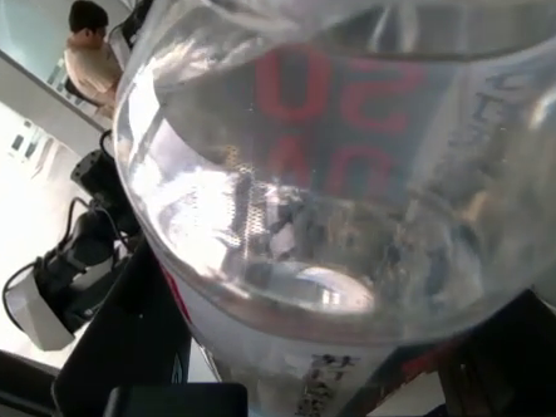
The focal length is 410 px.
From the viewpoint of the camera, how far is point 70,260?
0.596 metres

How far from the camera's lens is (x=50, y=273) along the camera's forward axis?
61.3cm

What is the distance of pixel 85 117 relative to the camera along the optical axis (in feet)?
9.378

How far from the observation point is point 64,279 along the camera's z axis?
2.017 feet

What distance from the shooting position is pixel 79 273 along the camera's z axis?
0.612 m
